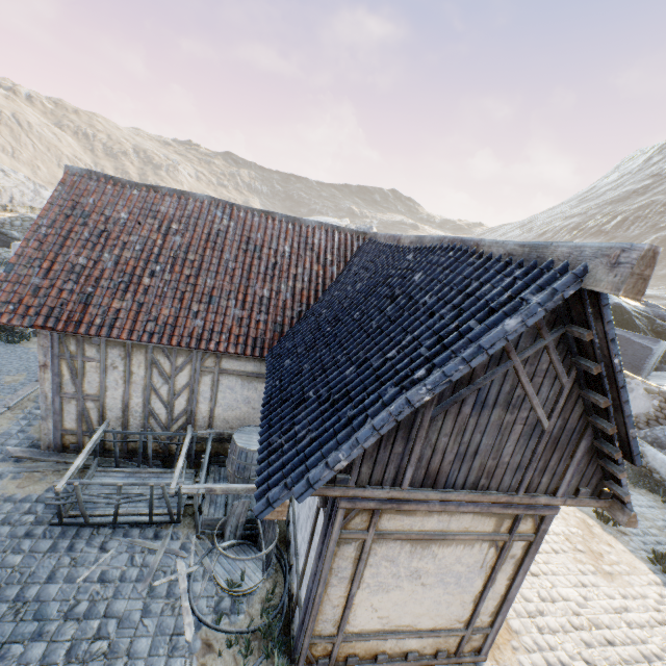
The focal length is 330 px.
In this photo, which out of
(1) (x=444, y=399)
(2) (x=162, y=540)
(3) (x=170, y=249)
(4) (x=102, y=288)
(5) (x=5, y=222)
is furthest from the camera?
(5) (x=5, y=222)

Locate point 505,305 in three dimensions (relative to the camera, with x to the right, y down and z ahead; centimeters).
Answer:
(168, -27, 325)

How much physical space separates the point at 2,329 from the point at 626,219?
103m

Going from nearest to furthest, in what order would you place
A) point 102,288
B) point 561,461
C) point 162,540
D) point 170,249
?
point 561,461 → point 162,540 → point 102,288 → point 170,249

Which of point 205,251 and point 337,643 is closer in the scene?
point 337,643

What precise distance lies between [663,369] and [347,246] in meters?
20.3

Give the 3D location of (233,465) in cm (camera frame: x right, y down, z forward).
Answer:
(-210, 281, 705)

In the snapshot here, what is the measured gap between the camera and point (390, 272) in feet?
20.0

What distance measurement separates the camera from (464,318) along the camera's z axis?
349 centimetres

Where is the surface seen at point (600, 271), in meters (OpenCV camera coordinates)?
(2.21, -0.51, 2.75)

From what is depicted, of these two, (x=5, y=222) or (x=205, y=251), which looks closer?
(x=205, y=251)

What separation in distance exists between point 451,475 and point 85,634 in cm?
535

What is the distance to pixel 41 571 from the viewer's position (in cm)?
511

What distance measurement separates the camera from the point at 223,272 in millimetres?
7996

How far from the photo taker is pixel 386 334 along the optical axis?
440cm

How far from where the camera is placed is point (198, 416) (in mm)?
7629

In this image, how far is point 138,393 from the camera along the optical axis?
7.23 meters

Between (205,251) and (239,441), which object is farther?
(205,251)

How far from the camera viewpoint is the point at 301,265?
873cm

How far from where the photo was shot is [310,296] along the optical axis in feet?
27.2

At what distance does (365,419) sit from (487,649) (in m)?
4.86

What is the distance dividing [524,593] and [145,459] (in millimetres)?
8398

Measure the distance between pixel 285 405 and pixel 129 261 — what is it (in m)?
5.40
